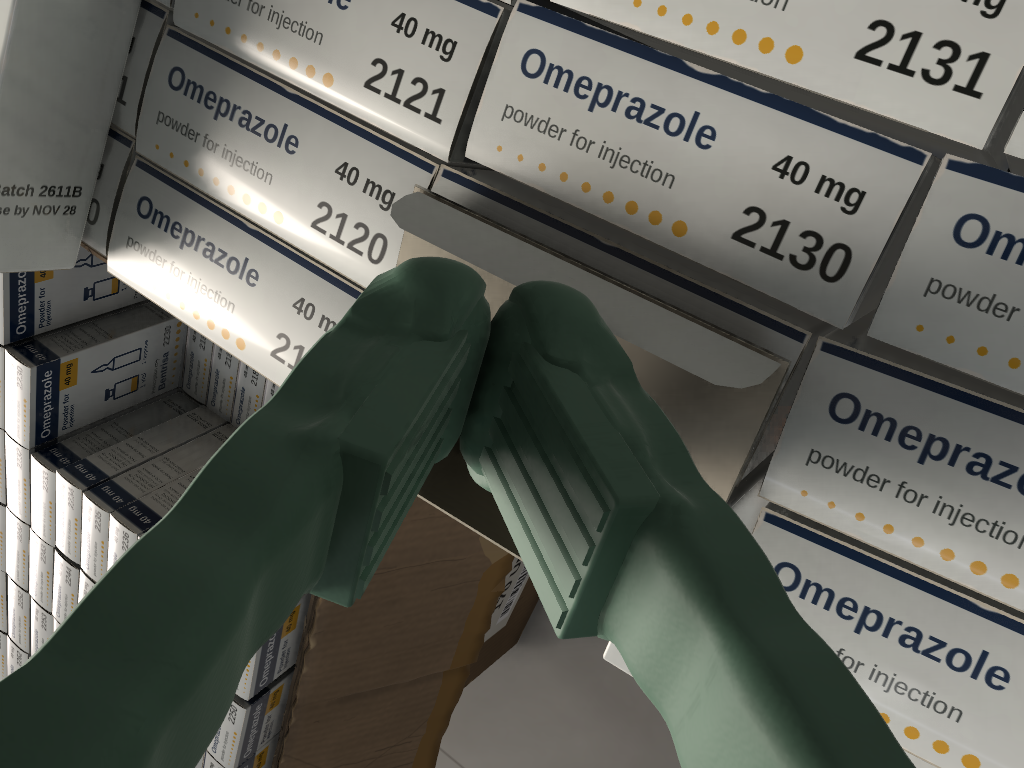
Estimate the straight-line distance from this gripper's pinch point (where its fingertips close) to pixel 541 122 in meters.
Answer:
0.038

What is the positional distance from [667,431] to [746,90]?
5.0 centimetres

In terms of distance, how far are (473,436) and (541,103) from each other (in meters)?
0.052

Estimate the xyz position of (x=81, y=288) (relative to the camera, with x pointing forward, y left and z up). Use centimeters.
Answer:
(61.7, 27.5, 6.1)

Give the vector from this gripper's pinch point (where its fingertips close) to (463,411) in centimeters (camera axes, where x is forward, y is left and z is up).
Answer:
(-0.7, 0.1, -0.8)

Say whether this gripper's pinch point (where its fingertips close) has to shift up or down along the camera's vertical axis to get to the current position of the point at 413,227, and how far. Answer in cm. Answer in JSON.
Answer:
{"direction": "up", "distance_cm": 1.9}

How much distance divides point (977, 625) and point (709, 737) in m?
0.056

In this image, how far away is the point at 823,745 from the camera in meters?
0.081

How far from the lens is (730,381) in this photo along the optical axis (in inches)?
4.86

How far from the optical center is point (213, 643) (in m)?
0.075

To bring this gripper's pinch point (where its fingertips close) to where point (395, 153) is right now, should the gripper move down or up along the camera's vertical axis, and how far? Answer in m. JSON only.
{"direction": "up", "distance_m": 0.034}

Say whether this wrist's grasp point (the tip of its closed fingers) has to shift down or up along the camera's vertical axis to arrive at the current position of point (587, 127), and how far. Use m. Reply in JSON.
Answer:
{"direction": "up", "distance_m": 0.034}

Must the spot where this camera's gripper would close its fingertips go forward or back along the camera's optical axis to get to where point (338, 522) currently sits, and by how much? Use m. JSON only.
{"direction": "back", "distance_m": 0.036}

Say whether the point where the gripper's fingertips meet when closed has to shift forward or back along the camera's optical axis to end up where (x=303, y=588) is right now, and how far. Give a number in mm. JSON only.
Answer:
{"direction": "back", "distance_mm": 37}

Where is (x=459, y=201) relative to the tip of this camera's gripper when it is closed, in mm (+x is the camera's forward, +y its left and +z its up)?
(18, 3, 25)

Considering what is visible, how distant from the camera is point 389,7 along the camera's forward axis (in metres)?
0.154

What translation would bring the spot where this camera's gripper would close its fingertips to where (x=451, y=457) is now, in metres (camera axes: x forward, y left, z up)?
(0.048, 0.006, -0.018)

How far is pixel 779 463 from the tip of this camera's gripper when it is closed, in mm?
46

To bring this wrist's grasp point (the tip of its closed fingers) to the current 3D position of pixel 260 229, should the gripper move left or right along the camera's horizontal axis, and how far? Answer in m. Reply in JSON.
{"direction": "left", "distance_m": 0.040}

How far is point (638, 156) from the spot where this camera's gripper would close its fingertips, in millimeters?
37
